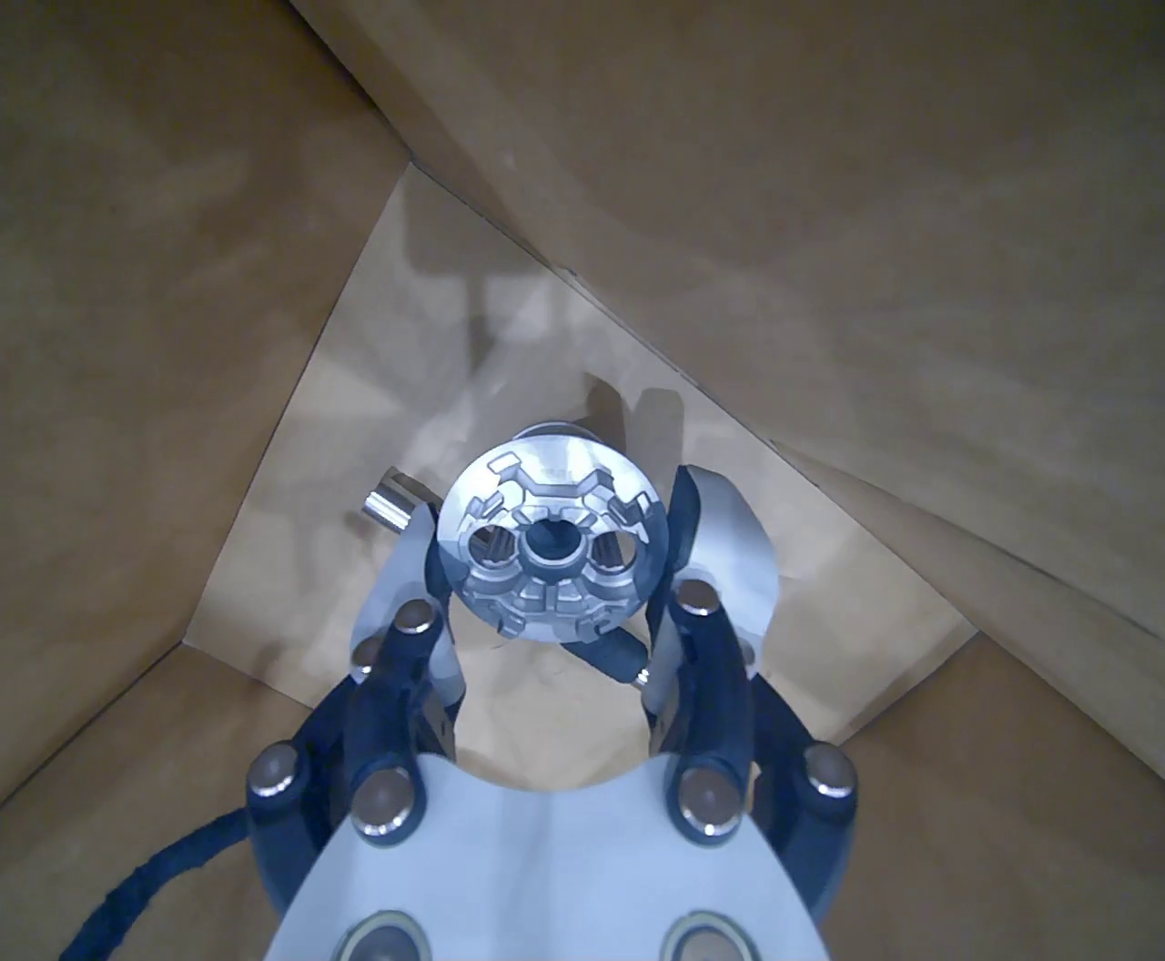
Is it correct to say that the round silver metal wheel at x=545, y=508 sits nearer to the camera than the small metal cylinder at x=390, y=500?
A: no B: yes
B
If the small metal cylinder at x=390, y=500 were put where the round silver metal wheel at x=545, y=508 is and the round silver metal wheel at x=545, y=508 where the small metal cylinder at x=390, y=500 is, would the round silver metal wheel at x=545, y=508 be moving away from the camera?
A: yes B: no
A
